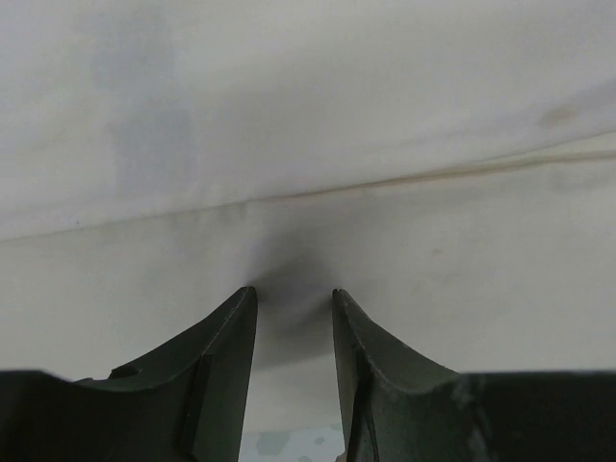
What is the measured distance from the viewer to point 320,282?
153 millimetres

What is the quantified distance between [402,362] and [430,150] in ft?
0.270

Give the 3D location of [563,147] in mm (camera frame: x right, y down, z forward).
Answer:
(88, -31, 132)

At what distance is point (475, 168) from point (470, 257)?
35 mm

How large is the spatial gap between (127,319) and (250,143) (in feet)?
0.311

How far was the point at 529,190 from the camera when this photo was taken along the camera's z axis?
13.7 centimetres

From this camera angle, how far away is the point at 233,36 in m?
0.122

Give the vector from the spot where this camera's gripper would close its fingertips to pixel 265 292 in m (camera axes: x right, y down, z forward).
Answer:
(-0.012, 0.000, 0.008)

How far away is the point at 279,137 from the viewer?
0.133 metres

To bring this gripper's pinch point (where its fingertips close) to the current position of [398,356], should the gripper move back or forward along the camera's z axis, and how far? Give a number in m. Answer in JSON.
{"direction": "back", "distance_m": 0.066}

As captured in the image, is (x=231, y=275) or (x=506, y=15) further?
(x=231, y=275)

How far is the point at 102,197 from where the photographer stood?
14.2 centimetres

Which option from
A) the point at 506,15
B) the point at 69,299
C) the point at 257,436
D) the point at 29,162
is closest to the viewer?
the point at 506,15

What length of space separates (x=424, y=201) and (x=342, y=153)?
0.118ft

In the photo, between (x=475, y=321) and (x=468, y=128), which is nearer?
(x=468, y=128)

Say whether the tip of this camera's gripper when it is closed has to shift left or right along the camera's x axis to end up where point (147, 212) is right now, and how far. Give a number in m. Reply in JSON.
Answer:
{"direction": "left", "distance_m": 0.056}

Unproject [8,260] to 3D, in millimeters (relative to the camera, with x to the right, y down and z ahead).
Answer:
(-126, 11, 153)

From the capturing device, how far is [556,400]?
32 millimetres

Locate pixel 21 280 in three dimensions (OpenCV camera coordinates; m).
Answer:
(-0.123, 0.020, 0.156)

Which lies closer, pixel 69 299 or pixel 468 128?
pixel 468 128

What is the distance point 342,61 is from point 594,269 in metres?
0.128

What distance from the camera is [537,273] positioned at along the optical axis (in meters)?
0.150

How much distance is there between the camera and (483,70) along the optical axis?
0.405 feet

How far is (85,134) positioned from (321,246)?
0.315ft

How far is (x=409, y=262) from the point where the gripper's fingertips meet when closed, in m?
0.048

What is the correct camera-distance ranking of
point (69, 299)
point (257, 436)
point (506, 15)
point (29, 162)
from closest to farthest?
1. point (506, 15)
2. point (29, 162)
3. point (69, 299)
4. point (257, 436)

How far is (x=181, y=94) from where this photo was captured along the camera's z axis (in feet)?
0.422
